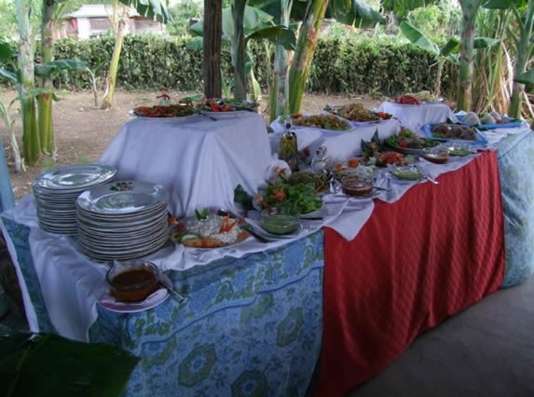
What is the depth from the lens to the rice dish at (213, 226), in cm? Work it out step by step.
Edges: (187, 220), (239, 234)
Physical size parallel to the image plane ~ 16.1 cm
Apparent size = sqrt((239 - 187)**2 + (234 - 220)**2) = 54 px
Focal length ~ 420 px
Distance = focal length * physical size / apparent size = 420 * 16.1 / 54 = 125.2 cm
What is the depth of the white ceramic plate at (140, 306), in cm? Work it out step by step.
Edges: (98, 304), (169, 295)
Physical size parallel to the image plane ~ 16.7 cm
Apparent size = sqrt((169 - 98)**2 + (304 - 295)**2) = 72 px
Distance = focal length * physical size / apparent size = 420 * 16.7 / 72 = 97.4 cm
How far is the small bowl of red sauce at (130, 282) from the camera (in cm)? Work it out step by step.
Edges: (107, 283), (161, 283)
Physical size parallel to the image plane ~ 13.0 cm
Apparent size = 161 - 107 = 54 px
Distance = focal length * physical size / apparent size = 420 * 13.0 / 54 = 101.1 cm
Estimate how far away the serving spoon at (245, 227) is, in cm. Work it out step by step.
Edges: (218, 209), (268, 241)
Physical size parallel to the image plane ~ 18.8 cm
Apparent size = sqrt((268 - 218)**2 + (241 - 209)**2) = 59 px
Distance = focal length * physical size / apparent size = 420 * 18.8 / 59 = 133.8 cm
